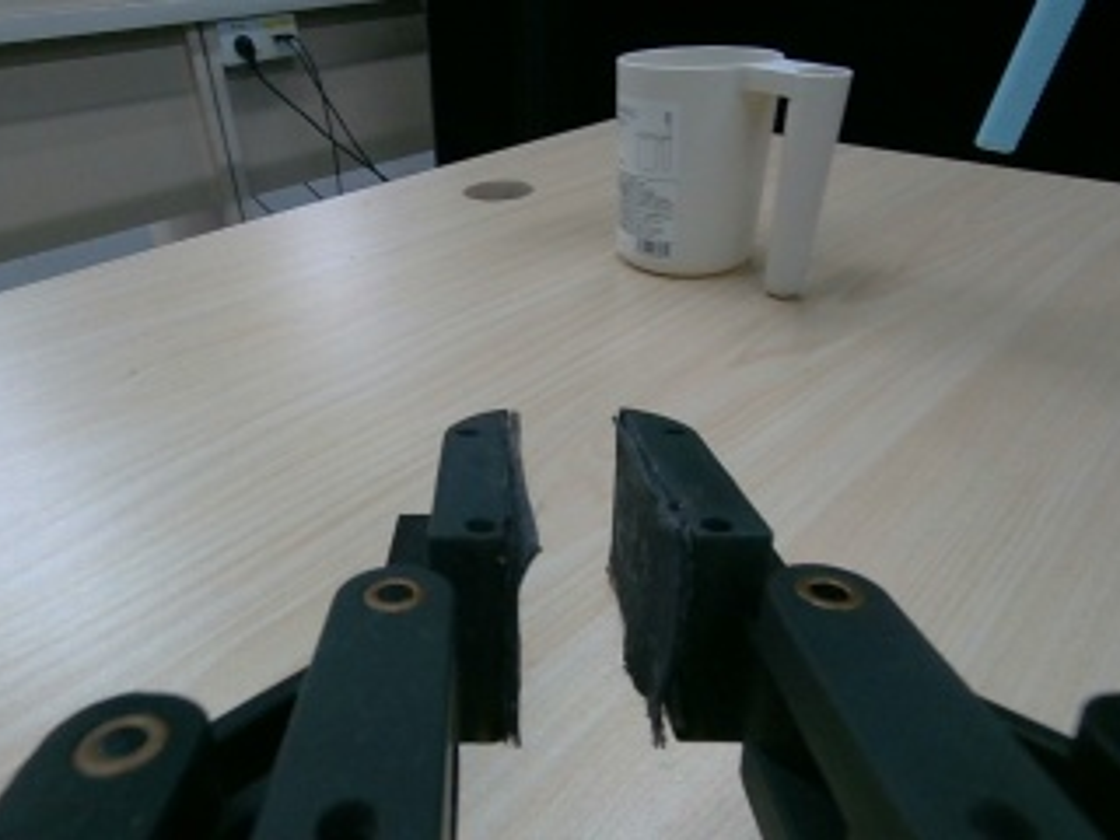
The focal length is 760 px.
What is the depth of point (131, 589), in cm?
21.2
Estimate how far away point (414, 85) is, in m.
1.814
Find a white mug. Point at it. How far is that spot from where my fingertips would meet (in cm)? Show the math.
Where the fingertips would meet: pixel (568, 470), depth ~ 11.4 cm
White mug: pixel (698, 92), depth ~ 32.8 cm
Ahead = object depth - fingertip depth = 32.8 - 11.4 = 21.4 cm
Right of the fingertips ~ 7.4 cm
Down from the fingertips ~ -14.9 cm
Distance = sqrt(ahead**2 + right**2 + down**2) = sqrt(21.4**2 + 7.4**2 + (-14.9)**2) = 27.1 cm
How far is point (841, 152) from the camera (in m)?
0.574
